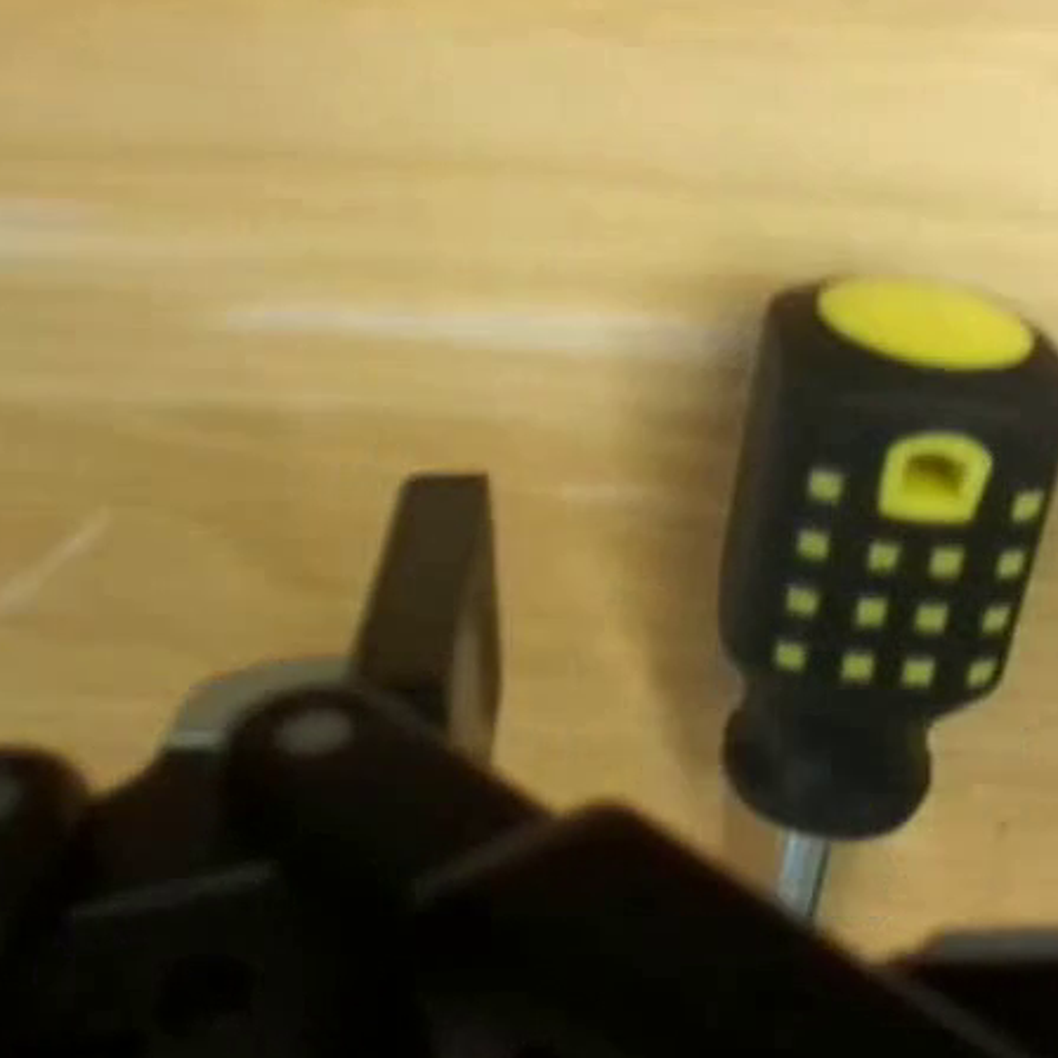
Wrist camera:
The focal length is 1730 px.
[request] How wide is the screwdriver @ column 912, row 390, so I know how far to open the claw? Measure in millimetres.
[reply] 32 millimetres
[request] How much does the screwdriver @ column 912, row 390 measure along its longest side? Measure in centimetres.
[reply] 6.6 centimetres
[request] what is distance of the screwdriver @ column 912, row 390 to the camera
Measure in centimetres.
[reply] 17.6 centimetres
